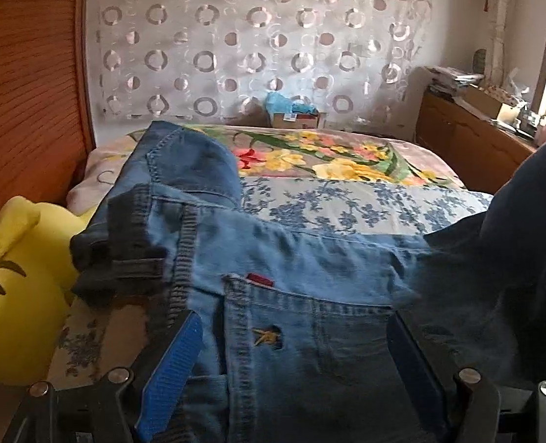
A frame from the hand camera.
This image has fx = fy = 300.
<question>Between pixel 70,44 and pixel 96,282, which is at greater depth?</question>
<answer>pixel 70,44</answer>
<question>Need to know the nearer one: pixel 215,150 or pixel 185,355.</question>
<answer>pixel 185,355</answer>
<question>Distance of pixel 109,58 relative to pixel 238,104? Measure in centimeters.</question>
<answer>around 91.7 cm</answer>
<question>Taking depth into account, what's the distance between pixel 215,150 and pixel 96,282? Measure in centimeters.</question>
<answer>around 21.6 cm</answer>
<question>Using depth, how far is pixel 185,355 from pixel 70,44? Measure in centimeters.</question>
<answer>around 107.2 cm</answer>
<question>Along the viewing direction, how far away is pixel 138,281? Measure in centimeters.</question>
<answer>around 18.0 cm</answer>
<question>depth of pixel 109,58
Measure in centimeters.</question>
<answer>around 151.3 cm</answer>
